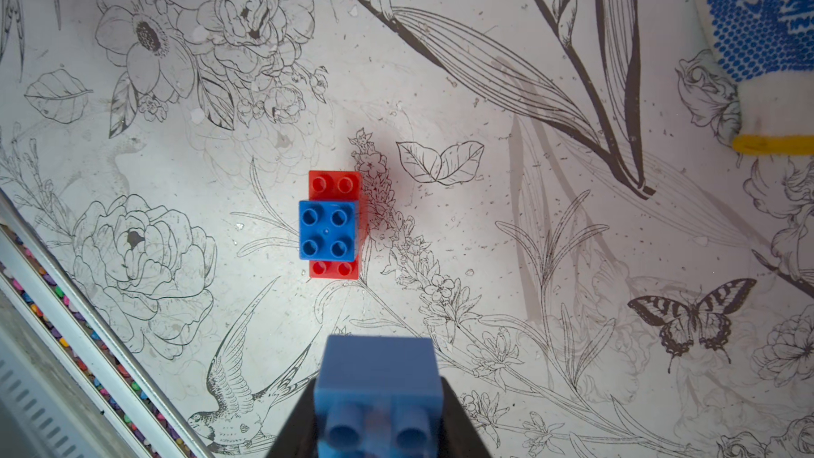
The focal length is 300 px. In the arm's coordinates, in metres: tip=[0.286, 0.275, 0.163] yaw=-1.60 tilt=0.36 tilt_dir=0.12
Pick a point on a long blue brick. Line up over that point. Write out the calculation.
Long blue brick: pixel (380, 369)
Spot straight below the gripper: (379, 396)
Gap right in the picture ≈ 0.002 m
Gap up in the picture ≈ 0.016 m
Picture right, in the arm's axes = (cos(yaw), sin(yaw)) = (cos(-1.60), sin(-1.60)) = (-0.029, -1.000)
Picture up, in the arm's axes = (-sin(yaw), cos(yaw)) = (1.000, -0.029)
Move = gap right * picture right + gap up * picture up = 0.002 * (-0.029, -1.000) + 0.016 * (1.000, -0.029) = (0.016, -0.002) m
New position = tip + move = (0.286, 0.275) + (0.016, -0.002) = (0.302, 0.273) m
Length of the move = sqrt(0.016^2 + (-0.002)^2) = 0.016 m
Already lined up (within 0.02 m)? 0.016 < 0.02, so yes
